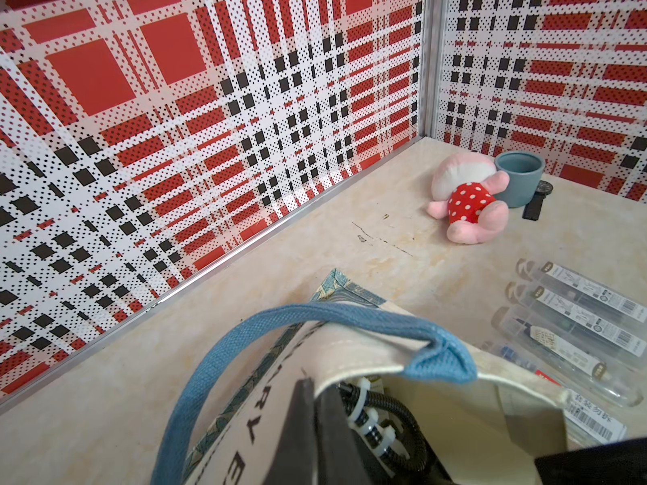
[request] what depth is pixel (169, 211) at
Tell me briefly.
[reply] The camera is 0.504m from pixel (169, 211).
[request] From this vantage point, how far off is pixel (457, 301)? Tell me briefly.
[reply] It's roughly 0.420m from the lens.
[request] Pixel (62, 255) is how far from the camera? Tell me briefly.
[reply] 0.429m or so.
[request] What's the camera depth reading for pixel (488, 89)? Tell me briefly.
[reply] 0.641m or so.
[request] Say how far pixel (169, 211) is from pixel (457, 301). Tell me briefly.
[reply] They're about 0.520m apart.
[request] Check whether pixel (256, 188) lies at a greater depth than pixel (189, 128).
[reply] yep
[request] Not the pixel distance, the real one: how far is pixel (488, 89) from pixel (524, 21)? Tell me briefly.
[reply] I'd say 0.129m.
